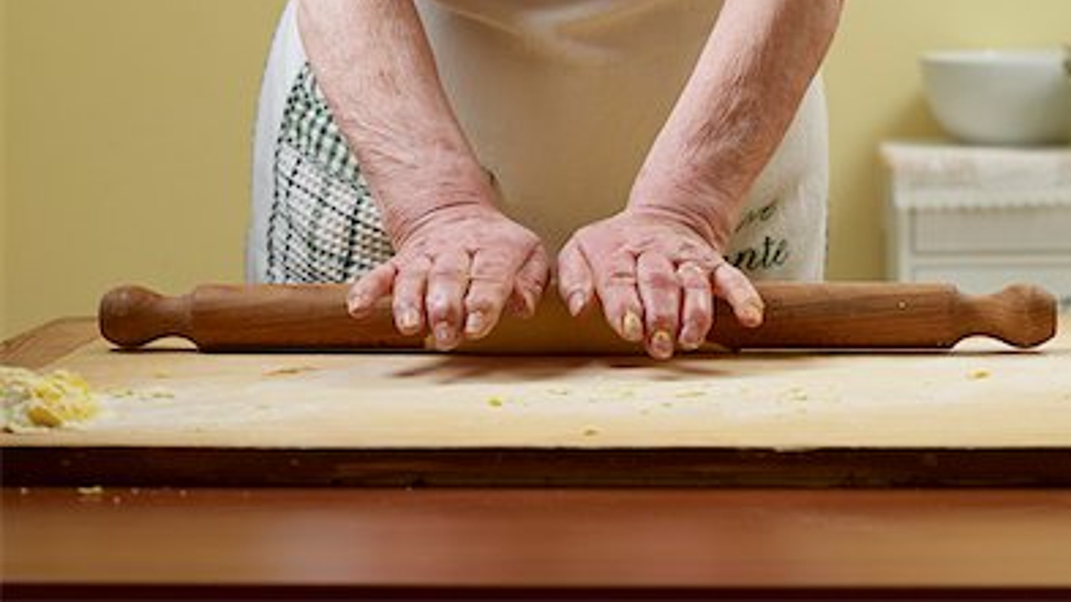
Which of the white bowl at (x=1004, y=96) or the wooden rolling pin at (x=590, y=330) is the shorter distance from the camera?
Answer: Pretty sure it's the wooden rolling pin.
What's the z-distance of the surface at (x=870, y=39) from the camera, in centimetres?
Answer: It's roughly 416.2cm from the lens.
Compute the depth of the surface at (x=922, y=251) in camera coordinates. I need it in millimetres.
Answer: Estimated at 3730mm.
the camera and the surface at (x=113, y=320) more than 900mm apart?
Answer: yep
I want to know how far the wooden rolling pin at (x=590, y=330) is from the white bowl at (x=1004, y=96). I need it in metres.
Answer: About 1.923m, straight-line.
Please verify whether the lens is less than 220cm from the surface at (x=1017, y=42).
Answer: nope
